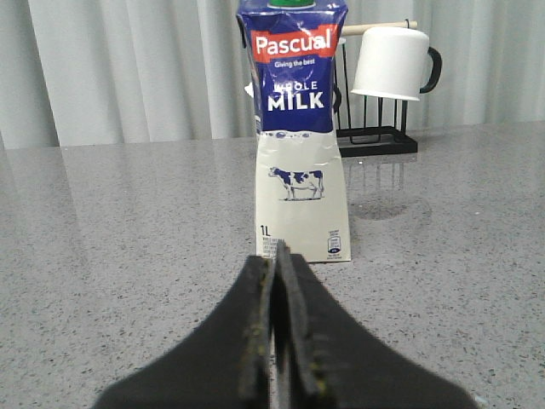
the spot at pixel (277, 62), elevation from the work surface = 15.6 cm
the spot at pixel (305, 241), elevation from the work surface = 2.3 cm
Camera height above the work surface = 17.2 cm
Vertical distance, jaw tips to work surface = 10.2 cm
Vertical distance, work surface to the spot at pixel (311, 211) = 5.0 cm
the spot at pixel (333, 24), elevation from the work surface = 17.7 cm
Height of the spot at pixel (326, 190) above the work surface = 6.6 cm
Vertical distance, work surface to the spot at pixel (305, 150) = 9.8 cm
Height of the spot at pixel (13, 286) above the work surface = 0.0 cm
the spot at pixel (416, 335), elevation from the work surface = 0.0 cm
